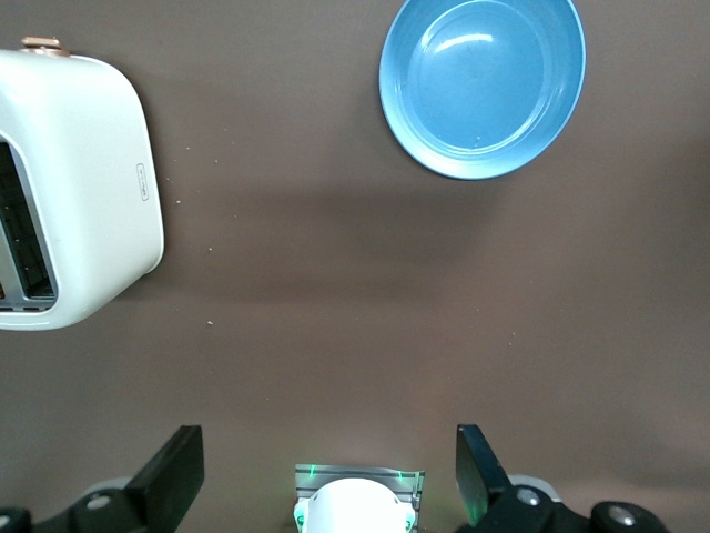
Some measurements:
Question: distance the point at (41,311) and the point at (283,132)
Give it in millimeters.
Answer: ~282 millimeters.

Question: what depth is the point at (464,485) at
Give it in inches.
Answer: ~5.4 inches.

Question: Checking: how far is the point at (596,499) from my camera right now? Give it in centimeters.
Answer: ~66.5 centimeters.

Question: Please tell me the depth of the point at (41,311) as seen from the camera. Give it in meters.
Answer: ~0.365 meters.

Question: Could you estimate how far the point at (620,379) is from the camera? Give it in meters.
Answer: ~0.580 meters.

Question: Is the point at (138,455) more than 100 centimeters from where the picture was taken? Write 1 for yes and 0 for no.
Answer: 0

